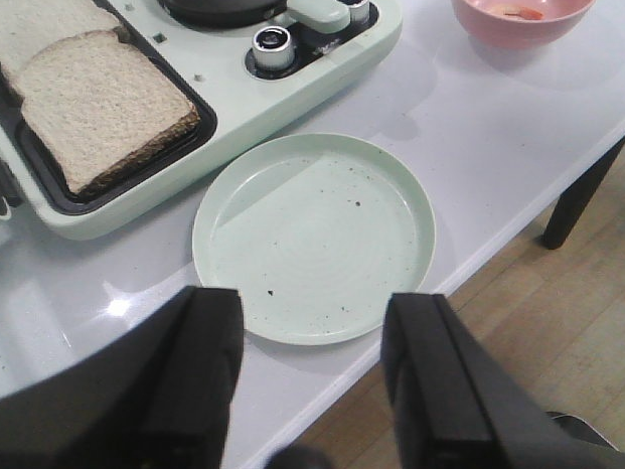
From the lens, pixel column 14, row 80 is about 38.7 cm away.
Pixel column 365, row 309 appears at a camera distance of 35.9 cm.
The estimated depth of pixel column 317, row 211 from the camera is 40.1 cm.
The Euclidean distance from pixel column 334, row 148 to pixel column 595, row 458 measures 37.1 cm.
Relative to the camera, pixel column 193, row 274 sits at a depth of 38.7 cm.
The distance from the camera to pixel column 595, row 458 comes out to 6.8 cm.
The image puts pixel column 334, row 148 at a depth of 42.4 cm.
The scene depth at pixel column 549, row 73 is 46.7 cm.
